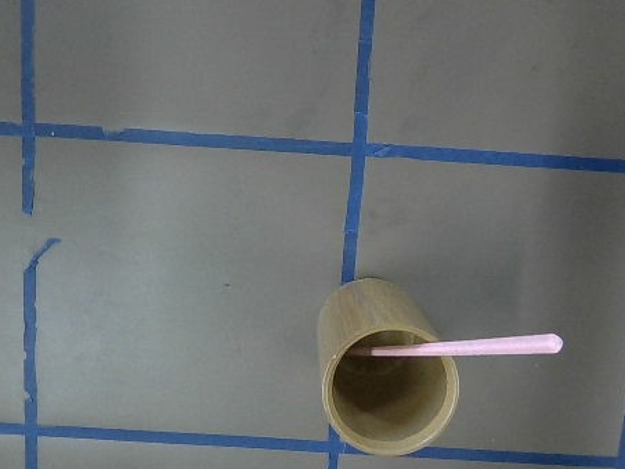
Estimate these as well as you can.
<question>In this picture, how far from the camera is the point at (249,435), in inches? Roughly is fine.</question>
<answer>about 20 inches</answer>
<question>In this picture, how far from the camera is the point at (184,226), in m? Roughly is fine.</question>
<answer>about 0.49 meters</answer>
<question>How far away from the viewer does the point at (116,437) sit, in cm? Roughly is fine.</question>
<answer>about 51 centimeters</answer>
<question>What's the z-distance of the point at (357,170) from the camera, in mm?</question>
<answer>about 483 millimeters</answer>
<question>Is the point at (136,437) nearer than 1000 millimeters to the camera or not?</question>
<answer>yes</answer>
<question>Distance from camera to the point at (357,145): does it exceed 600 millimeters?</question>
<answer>no</answer>
